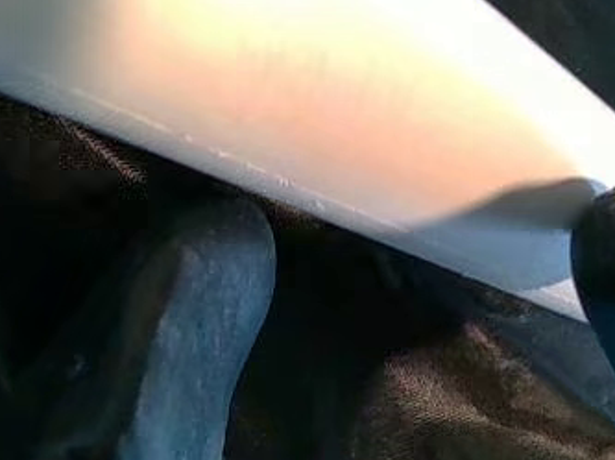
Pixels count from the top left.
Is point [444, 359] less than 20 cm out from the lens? Yes.
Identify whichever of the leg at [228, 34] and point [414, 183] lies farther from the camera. It's point [414, 183].
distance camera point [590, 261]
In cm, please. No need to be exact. Maybe 9 cm.
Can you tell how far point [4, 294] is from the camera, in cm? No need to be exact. Somewhere near 9 cm.
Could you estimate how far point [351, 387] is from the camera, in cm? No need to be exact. I'd say 11 cm.
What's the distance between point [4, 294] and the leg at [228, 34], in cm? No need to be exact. Just about 4 cm.
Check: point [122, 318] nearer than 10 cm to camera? Yes.
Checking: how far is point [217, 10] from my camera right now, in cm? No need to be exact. 7 cm or so.
